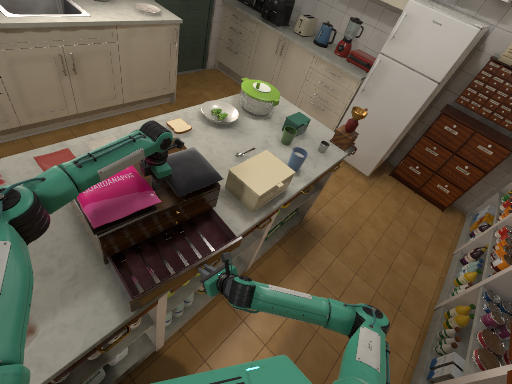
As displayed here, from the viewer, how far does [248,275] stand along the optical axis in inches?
77.97

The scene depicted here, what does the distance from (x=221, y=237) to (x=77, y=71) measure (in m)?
2.098

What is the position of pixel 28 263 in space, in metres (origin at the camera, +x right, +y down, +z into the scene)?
(-0.407, 0.128, 0.489)

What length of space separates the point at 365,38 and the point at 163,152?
10.695ft

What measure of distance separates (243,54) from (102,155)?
3.490m

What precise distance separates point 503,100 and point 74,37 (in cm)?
368.1

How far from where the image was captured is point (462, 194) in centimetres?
293.1

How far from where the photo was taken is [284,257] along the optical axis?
2.165 metres

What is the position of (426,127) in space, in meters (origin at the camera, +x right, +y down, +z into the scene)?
(1.949, -0.737, 3.126)

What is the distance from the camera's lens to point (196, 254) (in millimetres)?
997

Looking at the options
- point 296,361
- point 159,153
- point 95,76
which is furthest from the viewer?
point 95,76

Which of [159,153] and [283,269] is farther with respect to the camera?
[283,269]

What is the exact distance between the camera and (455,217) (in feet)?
10.297

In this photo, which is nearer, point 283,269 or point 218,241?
point 218,241

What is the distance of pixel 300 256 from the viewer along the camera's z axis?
2212mm

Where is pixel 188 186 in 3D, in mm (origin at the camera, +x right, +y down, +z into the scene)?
(-229, -19, 927)

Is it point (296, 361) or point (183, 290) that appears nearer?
point (183, 290)

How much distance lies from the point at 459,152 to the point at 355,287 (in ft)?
6.024

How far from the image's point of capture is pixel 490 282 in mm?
1825

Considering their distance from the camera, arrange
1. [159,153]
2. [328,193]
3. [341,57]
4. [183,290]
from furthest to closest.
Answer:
[341,57]
[328,193]
[183,290]
[159,153]

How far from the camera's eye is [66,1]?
2.191m

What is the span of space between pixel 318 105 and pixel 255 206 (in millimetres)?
2449

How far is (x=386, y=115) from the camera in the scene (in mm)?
2748
